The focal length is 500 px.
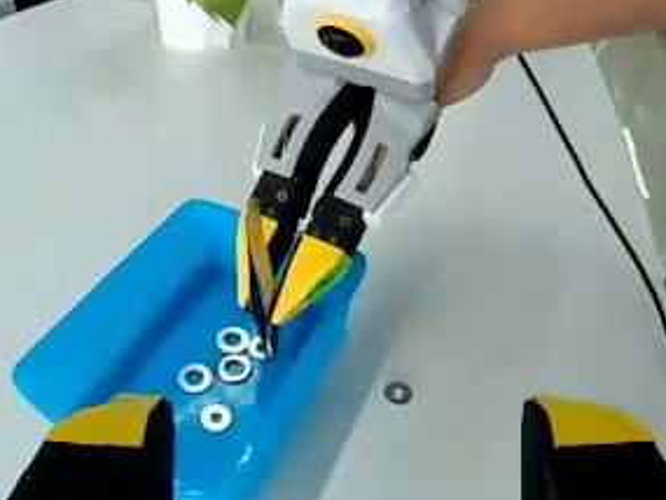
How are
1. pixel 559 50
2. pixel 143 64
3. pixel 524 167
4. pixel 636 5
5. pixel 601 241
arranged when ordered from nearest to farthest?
pixel 636 5 → pixel 601 241 → pixel 524 167 → pixel 143 64 → pixel 559 50

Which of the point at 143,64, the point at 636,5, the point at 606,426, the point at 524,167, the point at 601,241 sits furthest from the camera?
the point at 143,64

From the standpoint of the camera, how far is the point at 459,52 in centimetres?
24.9

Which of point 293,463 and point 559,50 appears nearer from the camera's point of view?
point 293,463

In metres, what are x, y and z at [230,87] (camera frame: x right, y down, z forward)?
(-0.126, -0.195, 0.565)

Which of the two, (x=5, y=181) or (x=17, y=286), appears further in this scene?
(x=5, y=181)

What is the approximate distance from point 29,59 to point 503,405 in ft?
2.564

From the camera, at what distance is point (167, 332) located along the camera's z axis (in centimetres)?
28.5

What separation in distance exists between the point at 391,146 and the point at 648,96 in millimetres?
3475

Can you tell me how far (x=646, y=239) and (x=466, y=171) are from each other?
188 mm

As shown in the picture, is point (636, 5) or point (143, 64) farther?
point (143, 64)

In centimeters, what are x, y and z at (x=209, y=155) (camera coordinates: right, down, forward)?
(-11.7, -8.7, 44.6)

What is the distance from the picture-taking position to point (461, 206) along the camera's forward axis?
1.352 ft

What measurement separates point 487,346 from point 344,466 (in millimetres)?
121

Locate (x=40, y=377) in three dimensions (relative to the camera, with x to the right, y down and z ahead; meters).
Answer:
(-0.142, 0.067, 0.207)

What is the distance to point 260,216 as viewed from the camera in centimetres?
24.1

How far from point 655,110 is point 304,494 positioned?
10.980 feet

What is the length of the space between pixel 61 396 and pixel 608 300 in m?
0.365

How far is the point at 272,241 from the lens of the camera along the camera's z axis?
0.240 metres

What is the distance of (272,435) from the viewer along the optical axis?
0.689 feet

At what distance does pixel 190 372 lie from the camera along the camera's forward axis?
0.870 ft

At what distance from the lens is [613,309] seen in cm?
32.4

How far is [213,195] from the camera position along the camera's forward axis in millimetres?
398
